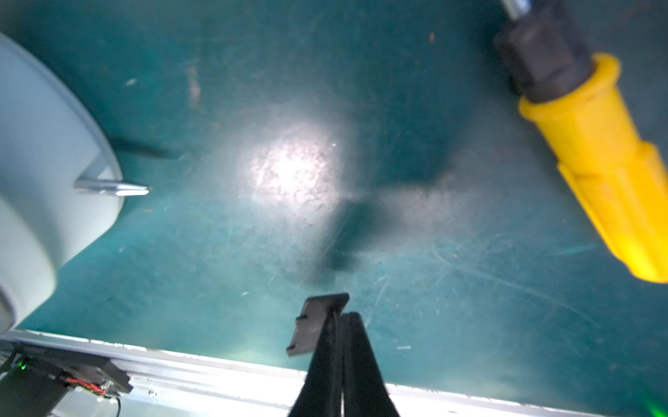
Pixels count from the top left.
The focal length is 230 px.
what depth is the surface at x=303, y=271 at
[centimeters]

It's roughly 12.8 cm from the lens.

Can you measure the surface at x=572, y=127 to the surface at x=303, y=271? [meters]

It comes to 0.117 m.

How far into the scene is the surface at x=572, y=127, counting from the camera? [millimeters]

The surface at x=572, y=127 sits about 60 mm away.

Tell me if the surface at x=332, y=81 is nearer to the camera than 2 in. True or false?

False

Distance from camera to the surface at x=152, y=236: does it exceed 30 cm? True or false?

False

